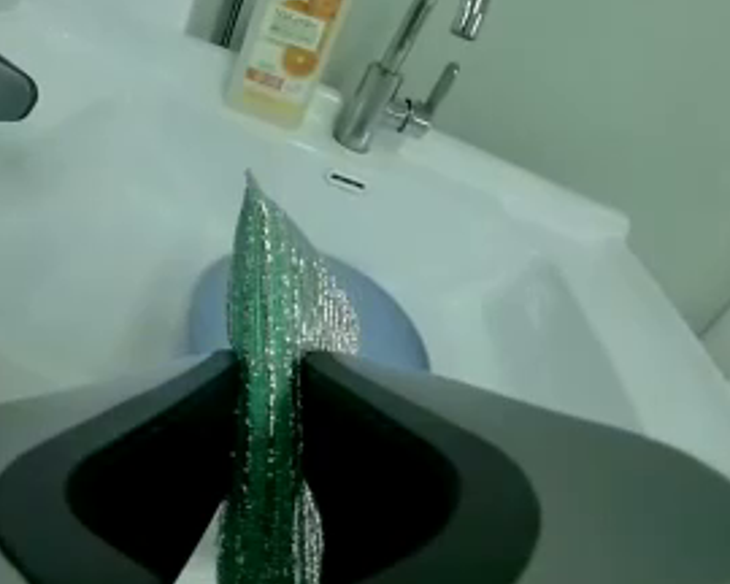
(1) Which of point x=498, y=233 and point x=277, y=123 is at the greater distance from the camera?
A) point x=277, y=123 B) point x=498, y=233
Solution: B)
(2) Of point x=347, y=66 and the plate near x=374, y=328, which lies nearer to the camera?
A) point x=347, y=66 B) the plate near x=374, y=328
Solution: B)
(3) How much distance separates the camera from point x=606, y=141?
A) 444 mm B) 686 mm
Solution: B)
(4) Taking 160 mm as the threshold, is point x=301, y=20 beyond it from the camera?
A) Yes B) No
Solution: A)
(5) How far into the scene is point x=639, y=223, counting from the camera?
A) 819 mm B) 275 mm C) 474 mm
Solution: A)
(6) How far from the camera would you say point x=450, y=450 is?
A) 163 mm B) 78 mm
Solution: B)
